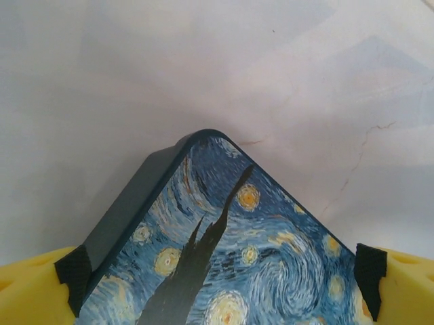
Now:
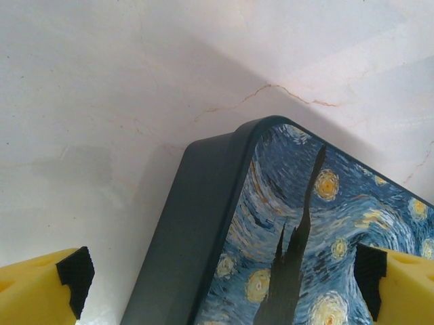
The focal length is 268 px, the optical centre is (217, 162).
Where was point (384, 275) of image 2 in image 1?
on the gripper
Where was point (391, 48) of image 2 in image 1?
[308, 68]
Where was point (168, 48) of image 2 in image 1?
[74, 139]
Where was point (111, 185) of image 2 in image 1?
hidden
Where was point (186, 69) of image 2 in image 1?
[97, 154]
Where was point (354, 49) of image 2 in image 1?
[271, 80]
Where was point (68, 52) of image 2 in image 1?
out of view
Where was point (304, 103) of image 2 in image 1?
hidden
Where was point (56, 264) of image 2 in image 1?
on the gripper
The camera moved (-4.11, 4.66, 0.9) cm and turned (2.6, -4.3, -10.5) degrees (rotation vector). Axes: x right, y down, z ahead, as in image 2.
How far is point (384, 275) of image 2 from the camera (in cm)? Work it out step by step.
Match in image 1: it moves with the camera, so can't triangulate
Estimated depth ≈ 7.8 cm
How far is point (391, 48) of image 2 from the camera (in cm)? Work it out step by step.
Match in image 1: (308, 68)
Lens distortion: small
Without the rotation = (308, 68) rotated by (-2.6, 4.3, 10.5) degrees = (345, 99)
Disparity in y = 99 − 48 = 51 px
Pixels from centre = 99 − 162 = -63 px
Depth = (focal length × move down − pixels from centre × move ahead) ÷ disparity = (268 × 4.66 − (-63) × 0.9) ÷ 51 = (1248.88 − (-56.7)) ÷ 51 = 1305.58 ÷ 51 = 25.6 cm
